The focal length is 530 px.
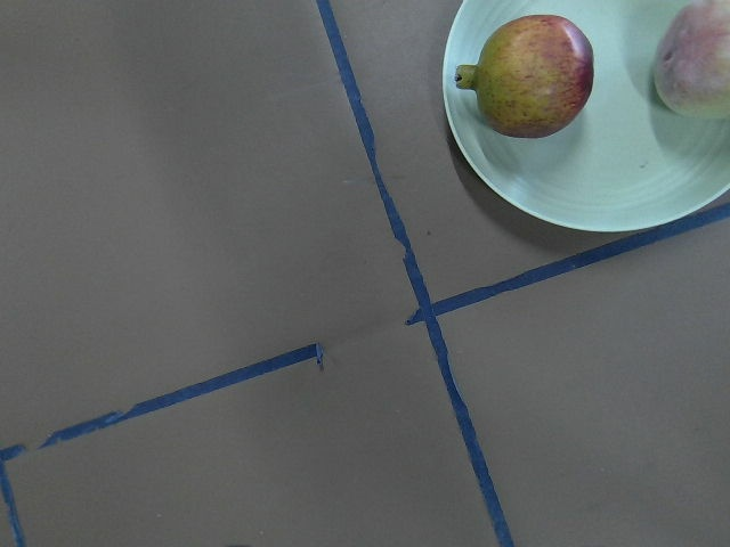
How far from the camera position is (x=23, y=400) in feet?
1.511

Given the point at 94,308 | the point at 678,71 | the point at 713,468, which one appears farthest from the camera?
the point at 94,308

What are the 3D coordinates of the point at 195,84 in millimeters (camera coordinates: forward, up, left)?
(444, 158, 144)

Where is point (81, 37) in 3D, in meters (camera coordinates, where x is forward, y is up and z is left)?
(0.464, 0.207, 0.251)

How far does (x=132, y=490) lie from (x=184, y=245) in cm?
21.1

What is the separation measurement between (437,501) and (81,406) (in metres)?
0.308

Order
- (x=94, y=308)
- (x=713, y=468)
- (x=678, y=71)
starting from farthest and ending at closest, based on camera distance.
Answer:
(x=94, y=308)
(x=713, y=468)
(x=678, y=71)

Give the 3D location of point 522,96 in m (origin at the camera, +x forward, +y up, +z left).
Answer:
(0.334, 0.111, -0.099)

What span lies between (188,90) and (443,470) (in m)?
0.371

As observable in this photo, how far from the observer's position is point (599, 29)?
39.1cm

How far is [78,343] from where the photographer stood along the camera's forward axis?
1.488ft

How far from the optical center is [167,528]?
436 millimetres

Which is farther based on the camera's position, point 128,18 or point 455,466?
point 128,18

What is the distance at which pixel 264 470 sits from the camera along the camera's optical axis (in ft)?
1.392

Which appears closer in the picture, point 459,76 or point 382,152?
point 459,76

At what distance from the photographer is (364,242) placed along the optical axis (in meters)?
0.417

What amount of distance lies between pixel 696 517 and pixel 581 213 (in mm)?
232

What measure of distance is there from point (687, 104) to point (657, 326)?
15.4 centimetres

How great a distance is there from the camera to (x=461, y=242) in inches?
15.96

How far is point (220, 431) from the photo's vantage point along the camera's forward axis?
431 mm

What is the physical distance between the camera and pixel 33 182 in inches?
18.31

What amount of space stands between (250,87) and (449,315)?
0.813 feet

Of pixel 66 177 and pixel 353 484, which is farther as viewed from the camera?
pixel 66 177
